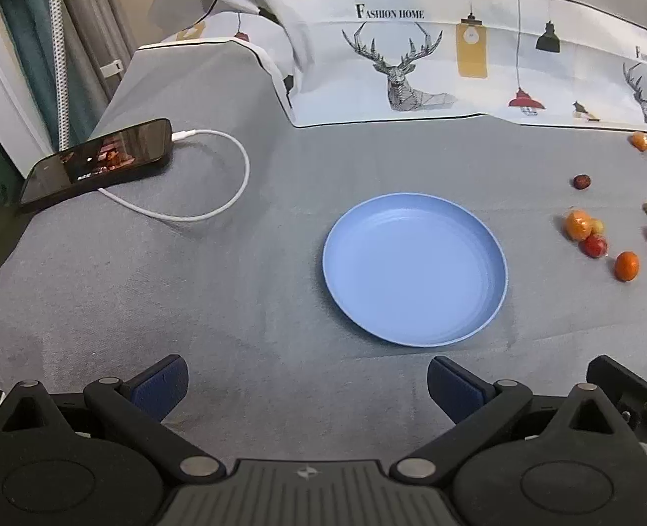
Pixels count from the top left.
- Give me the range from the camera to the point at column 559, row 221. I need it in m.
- 0.422 meters
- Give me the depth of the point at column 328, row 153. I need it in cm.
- 52.5 centimeters
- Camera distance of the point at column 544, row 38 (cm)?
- 52.1 centimeters
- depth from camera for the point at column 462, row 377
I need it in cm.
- 11.0 centimeters
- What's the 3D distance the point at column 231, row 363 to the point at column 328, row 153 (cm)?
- 34.9 centimeters
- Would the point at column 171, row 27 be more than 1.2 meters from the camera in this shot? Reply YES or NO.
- NO
